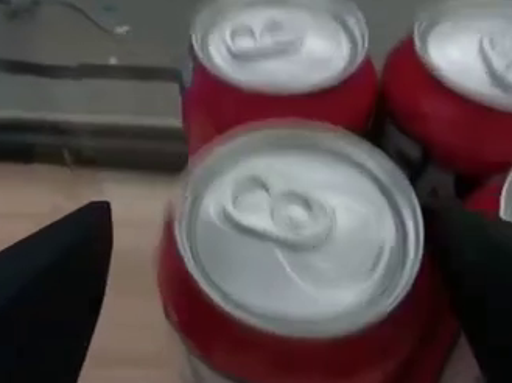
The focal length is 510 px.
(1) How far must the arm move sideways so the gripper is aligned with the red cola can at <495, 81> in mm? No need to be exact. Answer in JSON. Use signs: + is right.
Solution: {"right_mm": 68}
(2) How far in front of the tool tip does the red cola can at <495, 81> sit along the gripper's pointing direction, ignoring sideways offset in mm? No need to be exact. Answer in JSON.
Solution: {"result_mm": 43}
